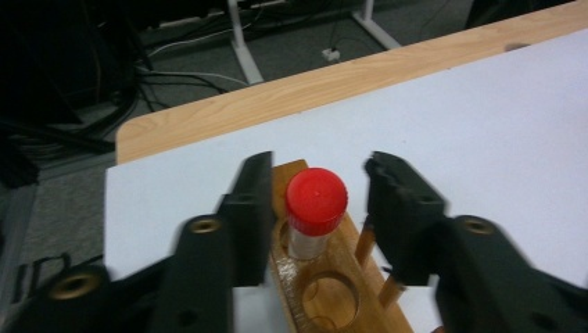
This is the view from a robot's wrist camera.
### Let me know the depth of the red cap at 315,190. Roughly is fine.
3 inches

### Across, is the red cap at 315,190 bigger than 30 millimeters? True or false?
False

